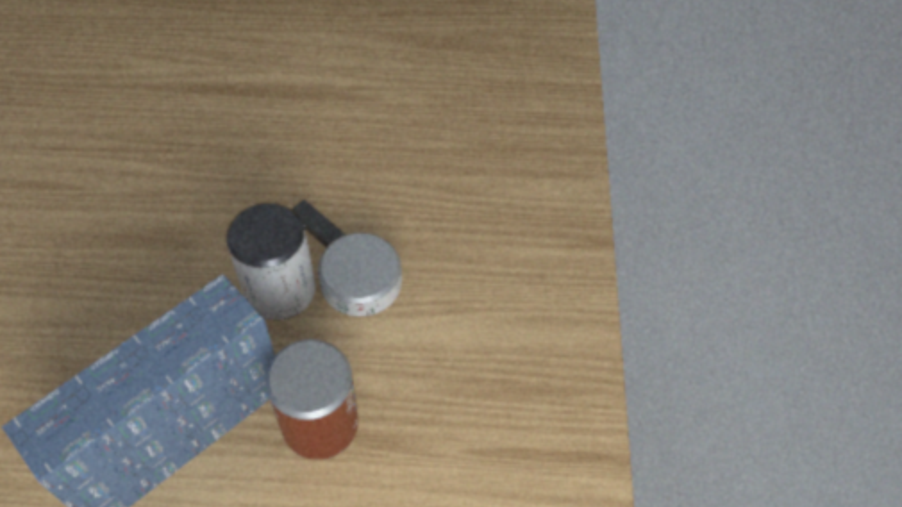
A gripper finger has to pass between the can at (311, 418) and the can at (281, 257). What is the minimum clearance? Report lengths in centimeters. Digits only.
8
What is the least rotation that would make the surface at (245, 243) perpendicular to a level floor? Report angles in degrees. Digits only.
89
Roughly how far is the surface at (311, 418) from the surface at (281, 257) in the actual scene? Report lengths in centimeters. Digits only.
16
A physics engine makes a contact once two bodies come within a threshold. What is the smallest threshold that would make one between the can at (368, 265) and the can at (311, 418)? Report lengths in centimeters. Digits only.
8
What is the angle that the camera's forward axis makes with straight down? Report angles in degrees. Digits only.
33
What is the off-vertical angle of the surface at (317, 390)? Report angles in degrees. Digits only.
90
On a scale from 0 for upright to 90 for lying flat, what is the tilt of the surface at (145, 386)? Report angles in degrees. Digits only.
90
